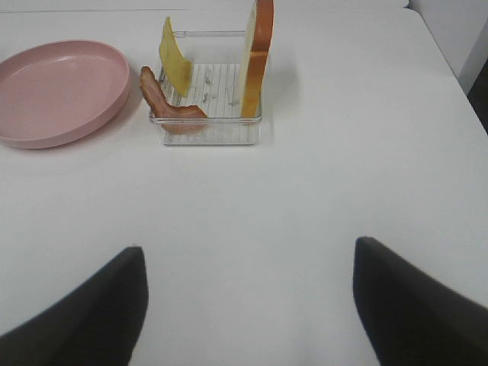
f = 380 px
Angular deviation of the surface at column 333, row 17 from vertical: 90 deg
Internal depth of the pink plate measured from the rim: 2.3 centimeters
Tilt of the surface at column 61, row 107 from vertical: 89 deg
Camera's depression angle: 53 deg
